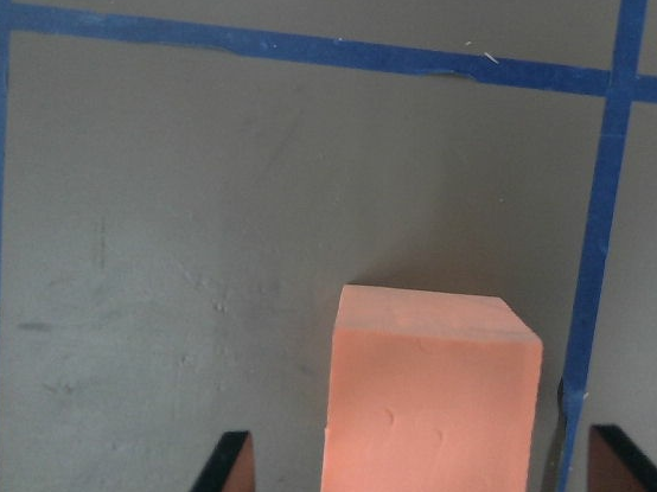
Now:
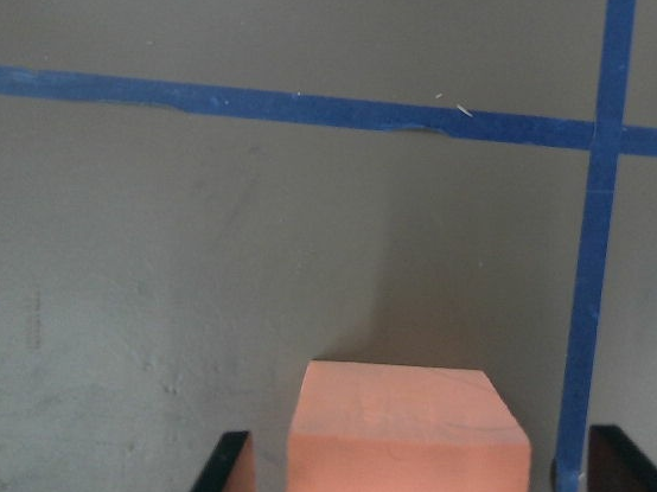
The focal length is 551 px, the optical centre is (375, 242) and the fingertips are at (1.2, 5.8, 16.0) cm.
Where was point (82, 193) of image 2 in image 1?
[143, 128]
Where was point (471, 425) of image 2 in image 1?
[491, 328]
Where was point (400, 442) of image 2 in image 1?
[430, 337]
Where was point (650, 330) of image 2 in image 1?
[653, 265]
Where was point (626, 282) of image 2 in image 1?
[633, 221]
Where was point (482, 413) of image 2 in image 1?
[500, 322]
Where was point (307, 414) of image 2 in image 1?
[348, 317]
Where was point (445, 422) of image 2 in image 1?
[468, 327]
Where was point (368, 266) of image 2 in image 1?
[399, 200]
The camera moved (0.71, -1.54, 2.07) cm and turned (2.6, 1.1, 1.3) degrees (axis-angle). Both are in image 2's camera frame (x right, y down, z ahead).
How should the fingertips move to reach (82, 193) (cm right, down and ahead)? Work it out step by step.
Same point in image 1: (143, 128)
Lens distortion: small
With the camera's turn undone = (143, 128) rotated by (-2.6, -1.1, -1.3) degrees = (130, 158)
Disparity in x = 130 − 82 = 48 px
Pixels from centre = 130 − 375 = -245 px
Depth = (focal length × move right − pixels from centre × move ahead) / disparity = (551 × 0.71 − (-245) × 2.07) / 48 = (391.21 − (-507.15)) / 48 = 898.36 / 48 = 18.7 cm
Right of the camera = (x − centre x) × depth / focal length = (82 − 375) × 18.7 / 551 = -9.9 cm
Down from the camera = (y − centre y) × depth / focal length = (193 − 242) × 18.7 / 551 = -1.7 cm
Offset = (right, down, depth) − fingertips = (-9.9, -1.7, 18.7) − (1.2, 5.8, 16.0) = (-11.1, -7.5, 2.7) cm
Between the fingers? no
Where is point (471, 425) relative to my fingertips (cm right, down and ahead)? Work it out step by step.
Same point in image 1: (491, 328)
Lens distortion: small
With the camera's turn undone = (491, 328) rotated by (-2.6, -1.1, -1.3) degrees = (483, 351)
Disparity in y = 351 − 425 = -74 px
Pixels from centre = 351 − 242 = 109 px
Depth = (focal length × move down − pixels from centre × move ahead) / disparity = (551 × (-1.54) − 109 × 2.07) / (-74) = (-848.54 − 225.63) / (-74) = -1074.17 / (-74) = 14.5 cm
Right of the camera = (x − centre x) × depth / focal length = (471 − 375) × 14.5 / 551 = 2.5 cm
Down from the camera = (y − centre y) × depth / focal length = (425 − 242) × 14.5 / 551 = 4.8 cm
Offset = (right, down, depth) − fingertips = (2.5, 4.8, 14.5) − (1.2, 5.8, 16.0) = (1.3, -1.0, -1.5) cm
Between the fingers? maybe
